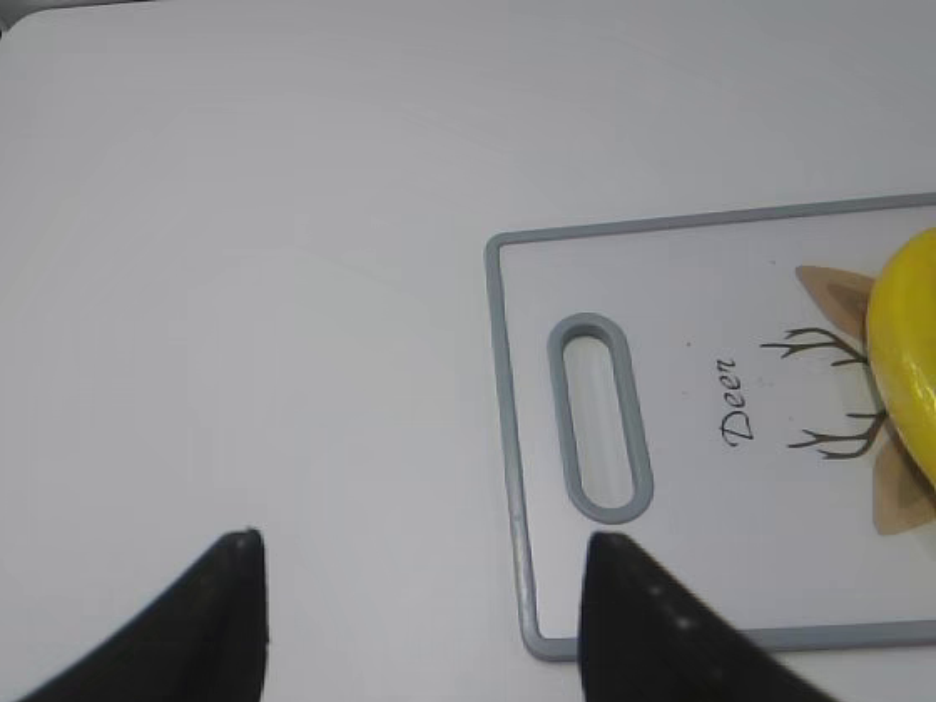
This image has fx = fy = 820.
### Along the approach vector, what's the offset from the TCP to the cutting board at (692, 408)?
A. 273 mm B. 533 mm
A

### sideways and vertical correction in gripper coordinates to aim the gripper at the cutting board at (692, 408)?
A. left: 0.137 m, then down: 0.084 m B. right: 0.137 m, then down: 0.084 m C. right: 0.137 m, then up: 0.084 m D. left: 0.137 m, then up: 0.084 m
B

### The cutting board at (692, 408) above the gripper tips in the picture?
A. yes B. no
A

